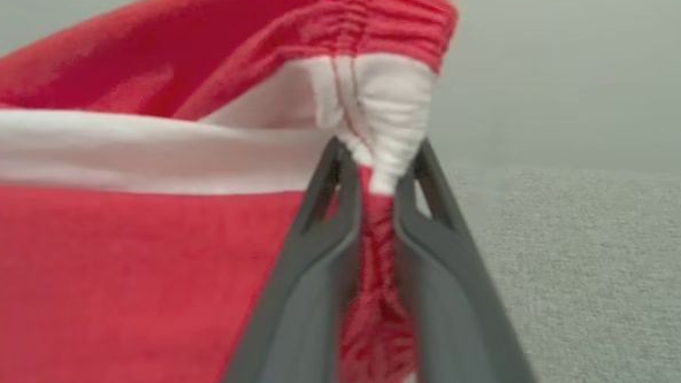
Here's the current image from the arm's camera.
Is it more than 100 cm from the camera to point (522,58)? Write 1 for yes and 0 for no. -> 0
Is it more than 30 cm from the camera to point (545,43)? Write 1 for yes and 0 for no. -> 1
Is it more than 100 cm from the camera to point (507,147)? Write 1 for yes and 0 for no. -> 0
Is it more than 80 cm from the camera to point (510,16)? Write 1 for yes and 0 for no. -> 0
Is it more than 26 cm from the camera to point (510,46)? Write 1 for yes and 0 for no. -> 1
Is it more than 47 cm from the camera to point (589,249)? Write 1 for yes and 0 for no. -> 0
